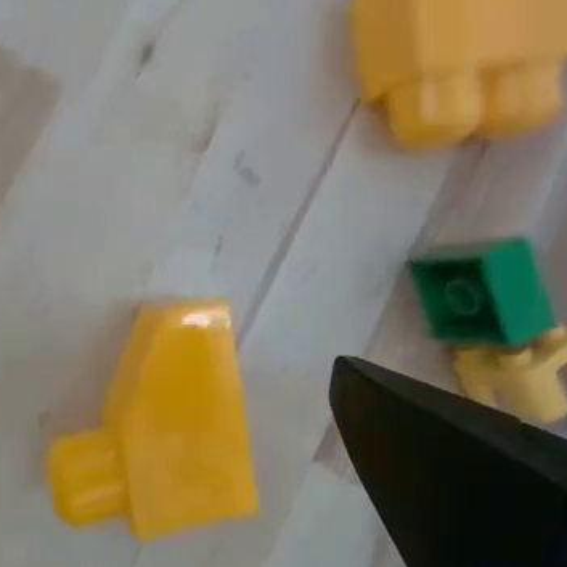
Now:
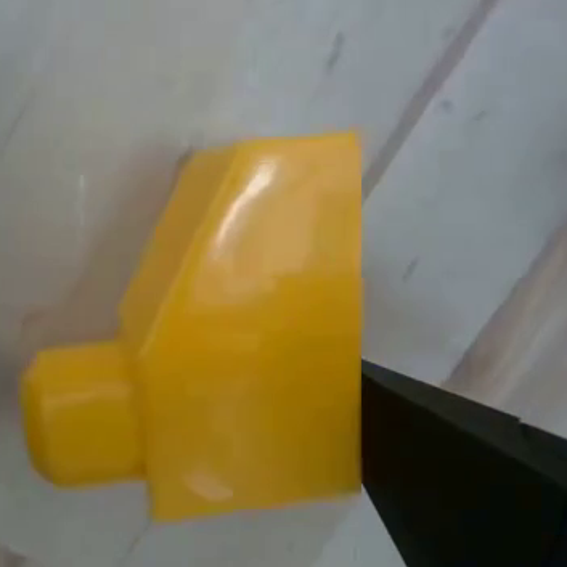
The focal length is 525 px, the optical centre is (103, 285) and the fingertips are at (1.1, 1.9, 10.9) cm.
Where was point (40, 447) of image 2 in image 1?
[62, 501]
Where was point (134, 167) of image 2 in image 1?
[107, 315]
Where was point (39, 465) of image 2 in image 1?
[61, 513]
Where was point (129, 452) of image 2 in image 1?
[117, 497]
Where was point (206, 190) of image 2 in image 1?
[151, 331]
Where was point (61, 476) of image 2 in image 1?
[76, 518]
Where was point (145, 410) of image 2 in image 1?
[125, 471]
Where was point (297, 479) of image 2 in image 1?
[225, 504]
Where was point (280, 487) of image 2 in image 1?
[214, 510]
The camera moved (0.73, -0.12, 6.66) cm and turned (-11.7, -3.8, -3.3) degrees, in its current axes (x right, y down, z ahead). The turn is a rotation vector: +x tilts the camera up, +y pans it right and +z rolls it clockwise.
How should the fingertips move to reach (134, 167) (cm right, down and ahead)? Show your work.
In image 1: (107, 315)
Lens distortion: small
Without the rotation = (107, 315) rotated by (11.7, 3.8, 3.3) degrees = (144, 208)
Parallax in y = 208 - 167 = 41 px
Pixels from centre = 208 - 285 = -77 px
Depth = (focal length · move down - pixels from centre · move ahead) / parallax = (525 · (-0.12) - (-77) · 6.66) / 41 = (-63 - (-512.82)) / 41 = 449.82 / 41 = 11.0 cm
Right of the camera = (x - centre x) · depth / focal length = (134 - 103) · 11.0 / 525 = 0.6 cm
Down from the camera = (y - centre y) · depth / focal length = (167 - 285) · 11.0 / 525 = -2.5 cm
From the fingertips = (right, down, depth) - fingertips = (0.6, -2.5, 11.0) - (1.1, 1.9, 10.9) = (-0.5, -4.4, 0.1) cm
Between the fingers? no
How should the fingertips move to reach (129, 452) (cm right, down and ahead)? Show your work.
In image 1: (117, 497)
Lens distortion: small
Without the rotation = (117, 497) rotated by (11.7, 3.8, 3.3) degrees = (142, 382)
Parallax in y = 382 - 452 = -70 px
Pixels from centre = 382 - 285 = 97 px
Depth = (focal length · move down - pixels from centre · move ahead) / parallax = (525 · (-0.12) - 97 · 6.66) / (-70) = (-63 - 646.02) / (-70) = -709.02 / (-70) = 10.1 cm
Right of the camera = (x - centre x) · depth / focal length = (129 - 103) · 10.1 / 525 = 0.5 cm
Down from the camera = (y - centre y) · depth / focal length = (452 - 285) · 10.1 / 525 = 3.2 cm
From the fingertips = (right, down, depth) - fingertips = (0.5, 3.2, 10.1) - (1.1, 1.9, 10.9) = (-0.6, 1.3, -0.8) cm
Between the fingers? yes
